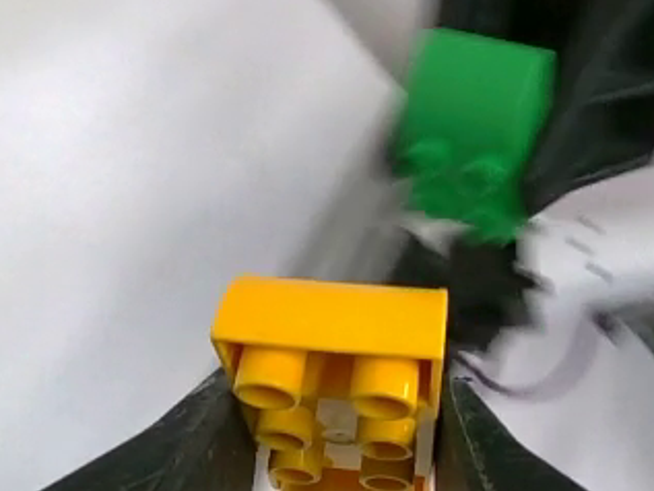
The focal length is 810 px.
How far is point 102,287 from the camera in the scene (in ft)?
1.702

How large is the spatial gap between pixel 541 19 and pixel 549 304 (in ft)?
1.105

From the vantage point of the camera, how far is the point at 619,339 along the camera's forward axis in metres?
0.941

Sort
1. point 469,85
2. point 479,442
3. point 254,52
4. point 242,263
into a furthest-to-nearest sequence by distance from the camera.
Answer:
point 254,52, point 242,263, point 469,85, point 479,442

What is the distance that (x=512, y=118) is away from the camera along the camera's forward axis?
0.606ft

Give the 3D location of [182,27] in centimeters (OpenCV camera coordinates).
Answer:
(-11.3, -17.0, 65.8)

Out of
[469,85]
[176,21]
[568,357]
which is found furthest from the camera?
[568,357]

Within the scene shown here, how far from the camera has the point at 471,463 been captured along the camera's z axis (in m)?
0.096

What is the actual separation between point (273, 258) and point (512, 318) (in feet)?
0.615

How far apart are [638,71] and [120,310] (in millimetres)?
376

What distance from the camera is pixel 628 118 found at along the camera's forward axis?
0.237m

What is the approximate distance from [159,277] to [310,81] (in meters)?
0.273

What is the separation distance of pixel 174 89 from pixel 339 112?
0.179 m

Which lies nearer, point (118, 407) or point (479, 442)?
point (479, 442)

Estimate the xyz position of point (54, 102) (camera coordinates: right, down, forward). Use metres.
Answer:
(-0.178, -0.093, 0.550)

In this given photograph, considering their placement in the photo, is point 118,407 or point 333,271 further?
point 333,271

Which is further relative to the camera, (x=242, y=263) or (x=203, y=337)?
(x=242, y=263)

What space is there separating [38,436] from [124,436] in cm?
5.3

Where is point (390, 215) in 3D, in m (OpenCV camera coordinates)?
(0.059, -0.026, 0.741)

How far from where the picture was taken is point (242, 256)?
607 mm

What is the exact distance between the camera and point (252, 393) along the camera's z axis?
0.109 m

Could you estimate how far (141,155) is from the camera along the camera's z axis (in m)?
0.581

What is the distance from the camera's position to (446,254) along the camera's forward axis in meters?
0.589
